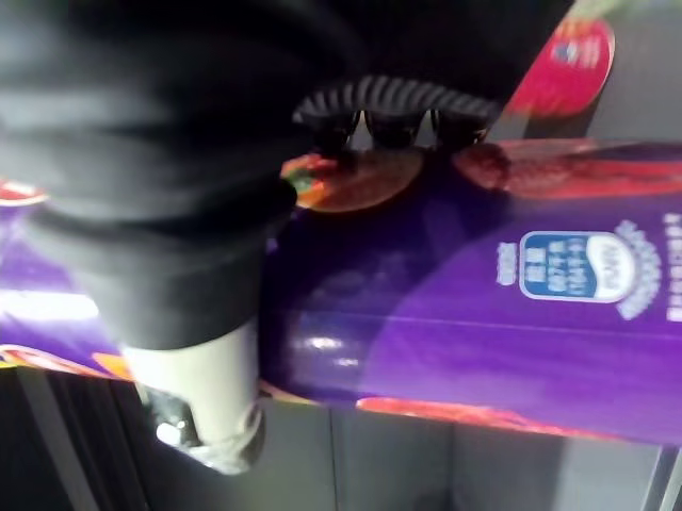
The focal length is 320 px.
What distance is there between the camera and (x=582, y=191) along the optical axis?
0.072 m

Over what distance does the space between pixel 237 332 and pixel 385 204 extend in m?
0.046

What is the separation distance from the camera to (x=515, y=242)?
0.071m

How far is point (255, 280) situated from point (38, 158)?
0.124 feet

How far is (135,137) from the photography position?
1.65 inches

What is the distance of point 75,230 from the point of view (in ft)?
0.168

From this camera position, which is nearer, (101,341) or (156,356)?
(156,356)

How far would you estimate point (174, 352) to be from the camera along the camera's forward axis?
0.065 metres

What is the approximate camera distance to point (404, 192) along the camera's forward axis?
0.081 meters

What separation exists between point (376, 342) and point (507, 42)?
66 millimetres

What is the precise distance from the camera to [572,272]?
67mm

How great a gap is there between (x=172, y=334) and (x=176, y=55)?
47 millimetres

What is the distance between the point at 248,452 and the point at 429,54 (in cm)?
10.2

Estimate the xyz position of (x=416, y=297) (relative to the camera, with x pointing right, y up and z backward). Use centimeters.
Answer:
(1.9, -0.7, -7.3)

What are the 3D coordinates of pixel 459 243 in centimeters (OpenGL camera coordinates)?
(2.9, 0.6, -7.3)

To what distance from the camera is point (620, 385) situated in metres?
0.065

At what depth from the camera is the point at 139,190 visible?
0.150ft

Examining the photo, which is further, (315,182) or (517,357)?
(315,182)

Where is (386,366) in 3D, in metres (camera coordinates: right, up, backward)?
(0.013, -0.023, -0.076)

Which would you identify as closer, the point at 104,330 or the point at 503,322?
the point at 503,322

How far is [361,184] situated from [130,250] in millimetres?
56
